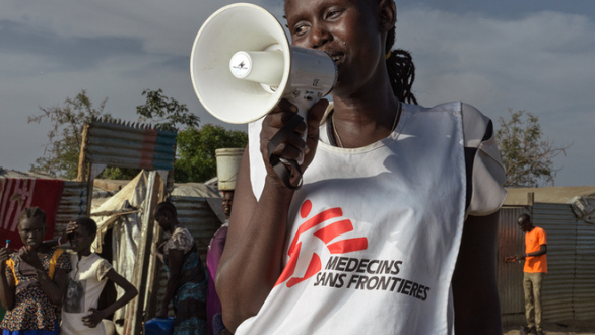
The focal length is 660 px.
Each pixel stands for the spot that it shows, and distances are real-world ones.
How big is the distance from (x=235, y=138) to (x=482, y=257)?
19.1m

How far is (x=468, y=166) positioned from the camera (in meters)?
1.30

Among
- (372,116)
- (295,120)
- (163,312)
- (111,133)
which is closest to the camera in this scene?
(295,120)

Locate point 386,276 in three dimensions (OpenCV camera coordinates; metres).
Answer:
(0.16, 0.19, 1.15)

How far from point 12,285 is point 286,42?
4721 mm

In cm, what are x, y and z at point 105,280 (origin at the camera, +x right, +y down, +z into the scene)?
(-163, 96, 565)

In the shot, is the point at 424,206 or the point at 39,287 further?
the point at 39,287

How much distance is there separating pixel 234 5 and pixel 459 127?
0.52 meters

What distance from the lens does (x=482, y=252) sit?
1358 millimetres

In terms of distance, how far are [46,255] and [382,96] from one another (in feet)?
15.1

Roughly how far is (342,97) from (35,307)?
4392 mm

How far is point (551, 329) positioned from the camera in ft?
39.0

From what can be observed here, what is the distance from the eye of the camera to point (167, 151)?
815cm

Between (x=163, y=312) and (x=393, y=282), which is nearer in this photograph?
(x=393, y=282)

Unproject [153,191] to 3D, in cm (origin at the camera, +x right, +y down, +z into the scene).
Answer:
(-179, 30, 828)

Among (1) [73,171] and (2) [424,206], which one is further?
(1) [73,171]

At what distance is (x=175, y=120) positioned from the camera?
62.1 ft

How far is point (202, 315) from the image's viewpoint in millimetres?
5798

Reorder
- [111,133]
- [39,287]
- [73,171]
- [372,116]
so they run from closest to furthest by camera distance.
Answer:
[372,116] < [39,287] < [111,133] < [73,171]

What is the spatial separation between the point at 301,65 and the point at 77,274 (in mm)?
4943

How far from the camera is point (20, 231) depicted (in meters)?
5.17

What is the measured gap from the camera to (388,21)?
4.46 feet

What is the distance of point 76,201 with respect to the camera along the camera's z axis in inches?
295
